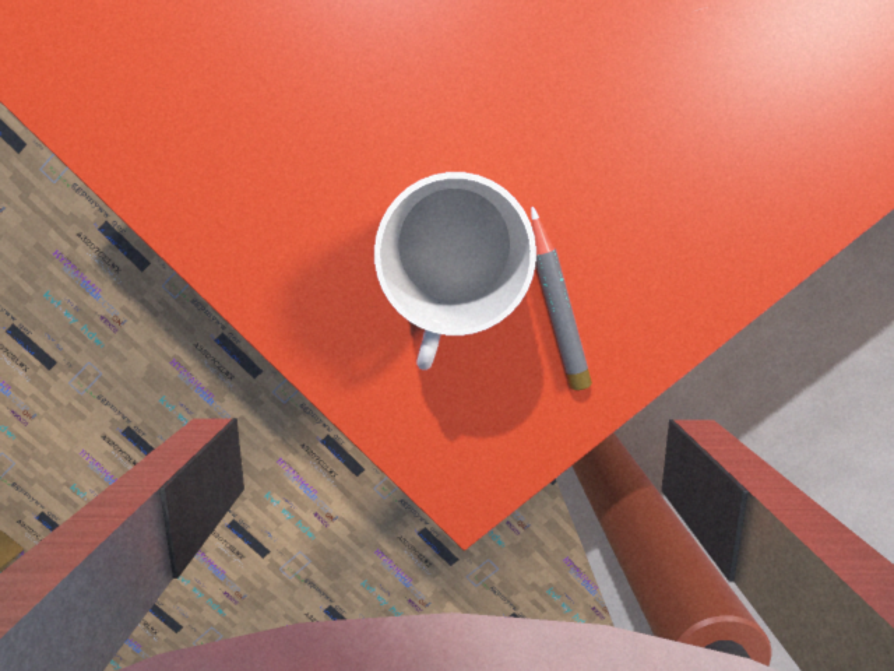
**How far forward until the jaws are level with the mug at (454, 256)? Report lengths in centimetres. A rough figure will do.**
28 cm

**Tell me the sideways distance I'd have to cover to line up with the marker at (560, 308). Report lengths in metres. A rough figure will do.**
right: 0.08 m

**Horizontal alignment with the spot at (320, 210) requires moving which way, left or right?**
left

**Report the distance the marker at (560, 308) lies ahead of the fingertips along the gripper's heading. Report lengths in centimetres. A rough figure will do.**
27 cm

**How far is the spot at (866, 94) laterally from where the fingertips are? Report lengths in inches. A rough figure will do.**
right: 12 in

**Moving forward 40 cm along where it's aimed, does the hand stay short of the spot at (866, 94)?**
no

